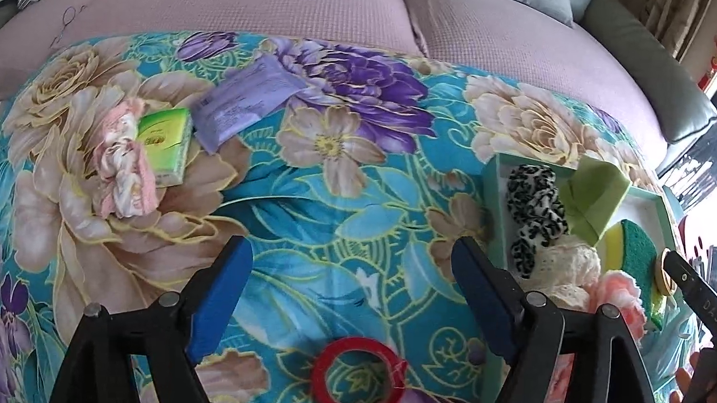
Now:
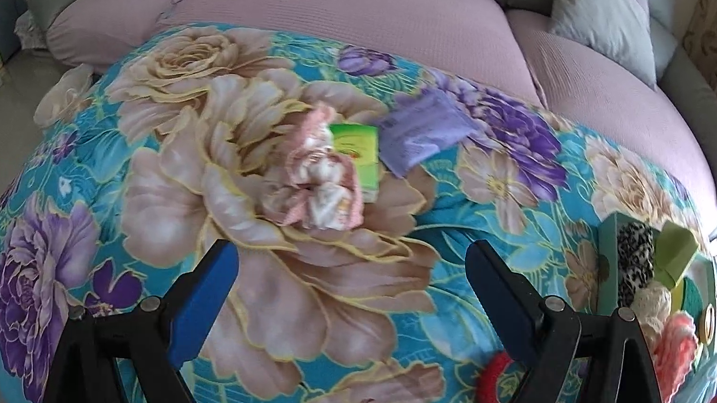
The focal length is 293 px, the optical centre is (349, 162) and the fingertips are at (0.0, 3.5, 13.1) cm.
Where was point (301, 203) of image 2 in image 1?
[109, 194]
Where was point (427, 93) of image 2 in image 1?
[256, 62]
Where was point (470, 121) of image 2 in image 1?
[301, 81]
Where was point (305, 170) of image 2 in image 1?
[106, 163]
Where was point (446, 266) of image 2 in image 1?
[254, 242]
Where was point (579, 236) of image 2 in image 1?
[450, 190]
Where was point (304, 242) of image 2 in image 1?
[125, 231]
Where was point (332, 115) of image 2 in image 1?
[141, 105]
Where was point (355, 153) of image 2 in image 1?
[160, 138]
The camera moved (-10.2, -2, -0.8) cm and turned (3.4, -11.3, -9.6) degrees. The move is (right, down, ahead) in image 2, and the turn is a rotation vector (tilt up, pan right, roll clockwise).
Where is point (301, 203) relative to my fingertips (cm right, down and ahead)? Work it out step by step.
Same point in image 1: (109, 194)
Lens distortion: too large to triangulate
Depth ≈ 18.4 cm
Right of the camera = (x - centre x) · depth / focal length = (301 - 349) · 18.4 / 293 = -3.0 cm
Down from the camera = (y - centre y) · depth / focal length = (203 - 162) · 18.4 / 293 = 2.6 cm
Offset = (right, down, depth) - fingertips = (-3.0, 2.6, 18.4) - (0.0, 3.5, 13.1) = (-3.0, -0.9, 5.3) cm
Between the fingers? no
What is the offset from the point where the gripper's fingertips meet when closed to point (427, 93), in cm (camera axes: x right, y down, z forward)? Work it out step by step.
Same point in image 1: (256, 62)
Lens distortion: too large to triangulate
Depth ≈ 30.4 cm
Right of the camera ≈ 8.4 cm
Down from the camera ≈ -7.5 cm
Offset = (right, down, depth) - fingertips = (8.4, -7.5, 30.4) - (0.0, 3.5, 13.1) = (8.4, -11.0, 17.3) cm
Between the fingers? no
